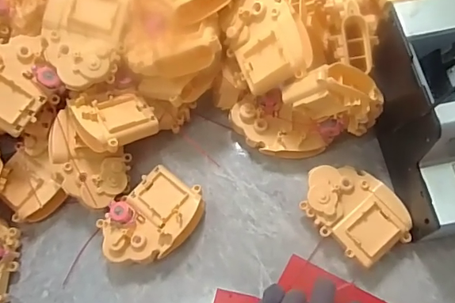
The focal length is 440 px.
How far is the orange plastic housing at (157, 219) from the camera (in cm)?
43.3
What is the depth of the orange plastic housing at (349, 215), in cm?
42.5
